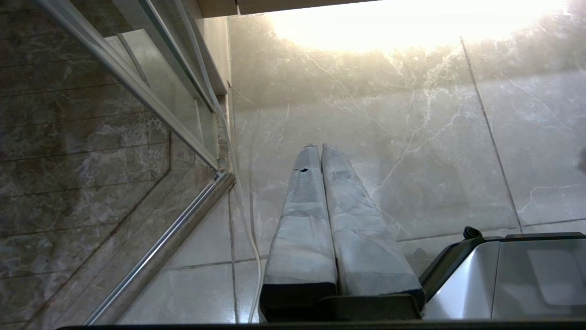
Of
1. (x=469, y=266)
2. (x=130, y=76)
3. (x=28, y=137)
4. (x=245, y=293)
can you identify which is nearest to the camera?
(x=130, y=76)

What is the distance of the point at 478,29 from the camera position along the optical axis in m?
0.684

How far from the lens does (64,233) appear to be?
54.1cm

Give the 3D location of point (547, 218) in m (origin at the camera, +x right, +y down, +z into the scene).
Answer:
(0.496, 0.096, 0.573)

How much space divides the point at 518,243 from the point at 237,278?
42.3 centimetres

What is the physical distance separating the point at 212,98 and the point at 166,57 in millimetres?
179

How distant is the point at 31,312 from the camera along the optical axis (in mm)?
511

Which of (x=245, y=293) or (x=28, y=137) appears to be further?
(x=28, y=137)

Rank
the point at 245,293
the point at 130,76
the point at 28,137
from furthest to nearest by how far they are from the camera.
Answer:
the point at 28,137, the point at 245,293, the point at 130,76

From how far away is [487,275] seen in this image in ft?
1.092

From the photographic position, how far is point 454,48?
2.206 ft

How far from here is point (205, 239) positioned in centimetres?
55.4

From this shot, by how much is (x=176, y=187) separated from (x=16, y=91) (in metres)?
0.421

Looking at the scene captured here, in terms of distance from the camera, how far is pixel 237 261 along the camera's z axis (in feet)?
1.786

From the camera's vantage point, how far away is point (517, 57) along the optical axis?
66.5cm

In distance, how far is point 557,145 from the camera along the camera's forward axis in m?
0.611

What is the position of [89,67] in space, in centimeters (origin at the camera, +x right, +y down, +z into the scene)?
(-43.6, -21.9, 63.9)

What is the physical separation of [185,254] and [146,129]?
0.264 metres

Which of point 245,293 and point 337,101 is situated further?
point 337,101

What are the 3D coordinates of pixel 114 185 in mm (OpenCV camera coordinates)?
(-338, 32, 564)

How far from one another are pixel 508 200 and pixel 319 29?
54.1cm

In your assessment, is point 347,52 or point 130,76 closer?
point 130,76

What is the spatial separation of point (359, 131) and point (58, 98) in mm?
631
